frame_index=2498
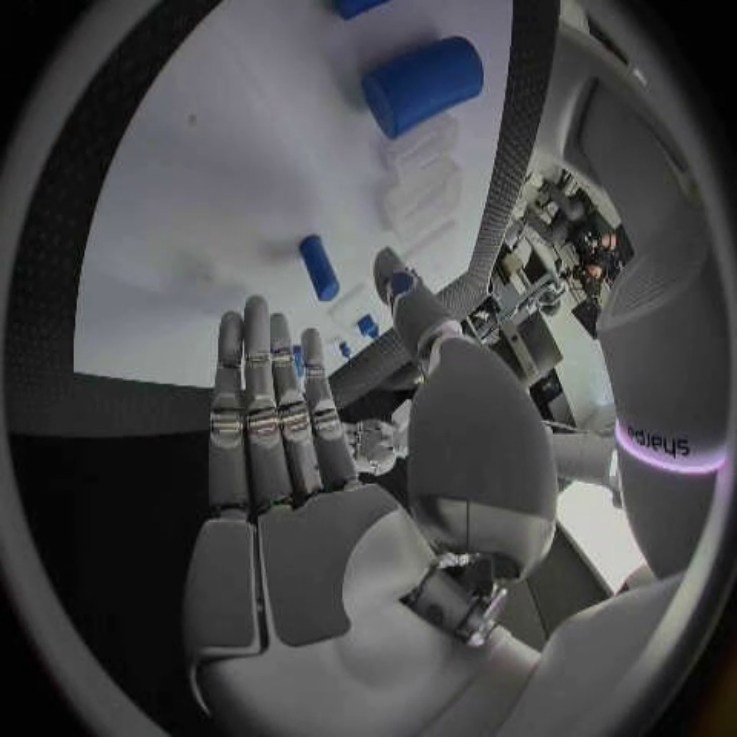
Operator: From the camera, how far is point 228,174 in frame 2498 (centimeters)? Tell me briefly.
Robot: Depth: 8 cm.
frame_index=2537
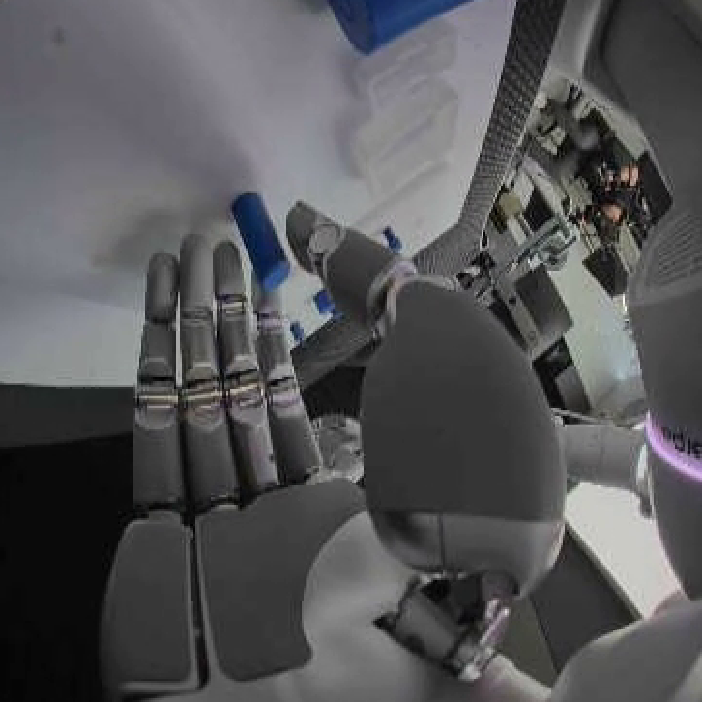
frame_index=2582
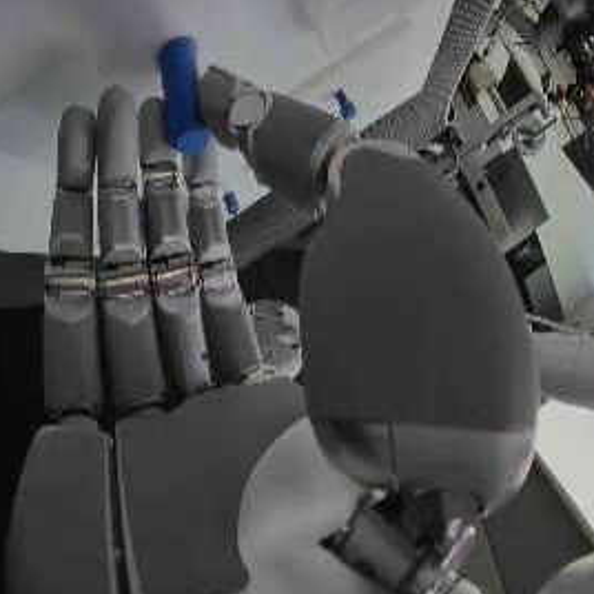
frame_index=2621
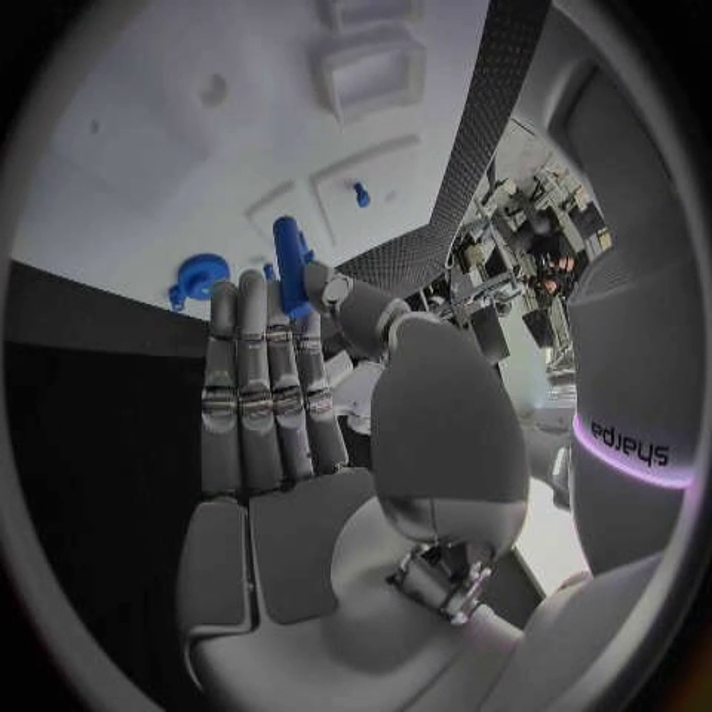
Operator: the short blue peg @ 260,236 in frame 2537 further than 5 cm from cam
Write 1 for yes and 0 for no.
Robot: 1
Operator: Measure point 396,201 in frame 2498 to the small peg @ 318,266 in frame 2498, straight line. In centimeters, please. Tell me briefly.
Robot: Around 9 cm, point to point.
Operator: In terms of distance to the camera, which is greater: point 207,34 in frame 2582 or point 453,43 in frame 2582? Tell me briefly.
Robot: Point 453,43 in frame 2582, by depth.
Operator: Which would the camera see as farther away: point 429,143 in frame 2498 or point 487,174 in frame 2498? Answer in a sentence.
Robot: I'd go with point 487,174 in frame 2498.
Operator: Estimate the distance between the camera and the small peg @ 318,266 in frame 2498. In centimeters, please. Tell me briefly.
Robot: Roughly 13 cm.
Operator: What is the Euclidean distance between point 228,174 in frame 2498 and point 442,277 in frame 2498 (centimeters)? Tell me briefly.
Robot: Around 32 cm.
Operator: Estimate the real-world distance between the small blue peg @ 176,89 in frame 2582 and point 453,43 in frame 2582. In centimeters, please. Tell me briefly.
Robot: Roughly 31 cm in a straight line.
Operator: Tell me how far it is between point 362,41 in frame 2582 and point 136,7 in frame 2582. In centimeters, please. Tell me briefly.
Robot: approx 15 cm
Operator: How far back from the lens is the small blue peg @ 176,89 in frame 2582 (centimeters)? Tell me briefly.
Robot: Maybe 9 cm.
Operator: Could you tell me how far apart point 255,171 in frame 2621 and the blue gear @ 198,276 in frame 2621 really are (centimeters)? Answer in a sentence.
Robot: It comes to 11 cm.
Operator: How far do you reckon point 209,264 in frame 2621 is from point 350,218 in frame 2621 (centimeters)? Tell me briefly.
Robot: Roughly 17 cm.
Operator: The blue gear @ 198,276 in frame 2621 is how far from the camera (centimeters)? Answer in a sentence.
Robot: It's roughly 17 cm from the lens.
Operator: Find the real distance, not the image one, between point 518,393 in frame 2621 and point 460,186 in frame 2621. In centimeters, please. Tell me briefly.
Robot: About 357 cm apart.
